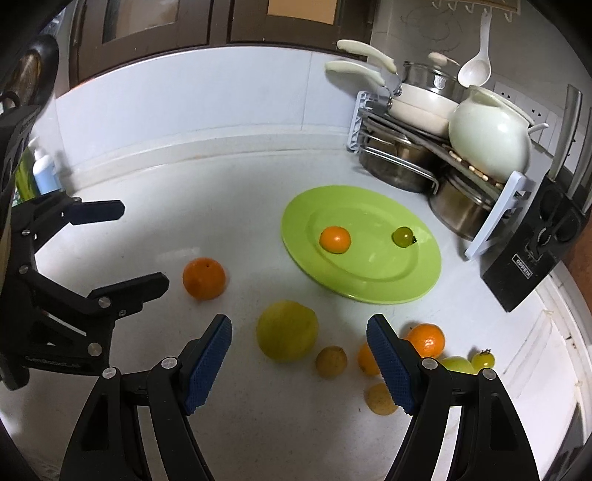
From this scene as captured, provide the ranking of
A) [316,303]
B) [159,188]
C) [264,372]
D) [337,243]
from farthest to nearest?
[159,188] > [337,243] > [316,303] > [264,372]

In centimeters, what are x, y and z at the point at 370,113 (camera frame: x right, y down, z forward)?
(15.4, -30.7, 41.2)

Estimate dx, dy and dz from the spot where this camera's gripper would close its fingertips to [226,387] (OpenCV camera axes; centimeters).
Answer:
(-6.1, 7.3, 3.0)

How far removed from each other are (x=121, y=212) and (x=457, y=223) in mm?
483

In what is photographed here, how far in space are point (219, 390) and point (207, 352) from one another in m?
0.108

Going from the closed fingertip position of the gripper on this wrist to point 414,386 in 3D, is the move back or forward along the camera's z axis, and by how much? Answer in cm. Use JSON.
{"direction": "back", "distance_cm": 6.6}

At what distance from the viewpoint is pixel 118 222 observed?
27.5 centimetres

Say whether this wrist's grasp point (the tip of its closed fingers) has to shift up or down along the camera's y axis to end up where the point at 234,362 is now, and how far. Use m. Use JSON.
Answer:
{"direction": "down", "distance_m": 0.057}

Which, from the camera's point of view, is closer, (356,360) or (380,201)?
(356,360)

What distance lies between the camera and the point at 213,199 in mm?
332

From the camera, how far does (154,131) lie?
36.2cm

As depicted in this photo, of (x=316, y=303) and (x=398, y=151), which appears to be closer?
(x=316, y=303)

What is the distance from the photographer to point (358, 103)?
43.2cm

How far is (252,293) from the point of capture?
0.227m

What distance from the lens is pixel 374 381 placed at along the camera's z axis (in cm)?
17.4

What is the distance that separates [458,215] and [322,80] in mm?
403

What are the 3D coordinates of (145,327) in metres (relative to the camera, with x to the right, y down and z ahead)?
(-0.153, 0.072, 0.180)

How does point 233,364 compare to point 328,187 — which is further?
point 328,187

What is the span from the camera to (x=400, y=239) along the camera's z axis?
0.288 meters

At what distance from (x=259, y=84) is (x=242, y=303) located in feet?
1.423

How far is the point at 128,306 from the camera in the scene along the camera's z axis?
9.8 centimetres

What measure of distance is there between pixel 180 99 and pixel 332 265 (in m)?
0.438

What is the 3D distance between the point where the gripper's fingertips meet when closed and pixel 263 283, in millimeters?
115

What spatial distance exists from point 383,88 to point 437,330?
1.867 feet

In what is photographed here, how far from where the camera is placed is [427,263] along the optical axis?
26.4 cm

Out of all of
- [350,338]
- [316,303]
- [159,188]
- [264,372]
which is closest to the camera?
[264,372]

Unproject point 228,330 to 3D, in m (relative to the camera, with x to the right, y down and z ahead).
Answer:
(-0.036, 0.039, 0.109)
